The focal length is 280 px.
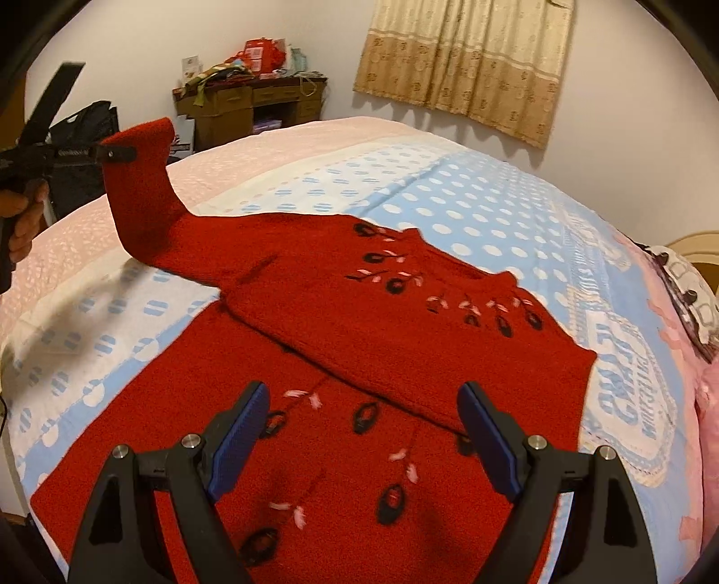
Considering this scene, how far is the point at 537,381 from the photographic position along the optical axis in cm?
23.1

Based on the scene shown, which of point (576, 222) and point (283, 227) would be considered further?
point (576, 222)

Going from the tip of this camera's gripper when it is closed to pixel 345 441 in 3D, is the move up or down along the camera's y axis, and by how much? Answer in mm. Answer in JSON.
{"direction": "down", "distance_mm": 55}

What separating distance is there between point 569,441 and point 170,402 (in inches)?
13.50

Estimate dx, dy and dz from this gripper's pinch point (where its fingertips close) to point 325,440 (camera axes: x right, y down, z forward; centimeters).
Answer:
(-2.6, 5.4, 4.6)

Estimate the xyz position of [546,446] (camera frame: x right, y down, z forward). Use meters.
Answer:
(0.058, 0.043, 0.064)

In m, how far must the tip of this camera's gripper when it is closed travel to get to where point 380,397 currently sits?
0.087

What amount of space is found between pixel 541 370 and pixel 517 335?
1.99 inches

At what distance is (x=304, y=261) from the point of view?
0.307 meters

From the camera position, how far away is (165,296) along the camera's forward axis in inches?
9.78

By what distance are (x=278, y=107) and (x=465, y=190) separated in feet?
6.742

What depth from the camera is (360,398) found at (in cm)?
20.5

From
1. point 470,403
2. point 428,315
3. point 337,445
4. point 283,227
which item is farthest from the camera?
point 283,227

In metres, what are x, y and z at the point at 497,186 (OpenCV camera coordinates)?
(0.380, -0.345, 0.649)

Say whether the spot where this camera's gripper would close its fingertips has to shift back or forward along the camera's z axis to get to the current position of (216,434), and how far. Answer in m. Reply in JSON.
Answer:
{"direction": "back", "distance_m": 0.057}

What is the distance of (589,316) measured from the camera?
1.096 ft

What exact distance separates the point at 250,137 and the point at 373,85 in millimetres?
1625

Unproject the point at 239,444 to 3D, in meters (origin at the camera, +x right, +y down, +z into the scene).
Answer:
(-0.040, 0.044, 0.077)

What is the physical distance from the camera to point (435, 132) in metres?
1.784

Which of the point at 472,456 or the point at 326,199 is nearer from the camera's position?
the point at 472,456

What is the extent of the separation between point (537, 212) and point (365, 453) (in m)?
0.719

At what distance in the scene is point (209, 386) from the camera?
185 mm

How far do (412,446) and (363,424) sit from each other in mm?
40

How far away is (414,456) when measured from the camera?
0.573 ft

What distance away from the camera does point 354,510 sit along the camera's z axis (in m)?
0.141

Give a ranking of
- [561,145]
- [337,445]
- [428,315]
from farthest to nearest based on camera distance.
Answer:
[561,145] → [428,315] → [337,445]
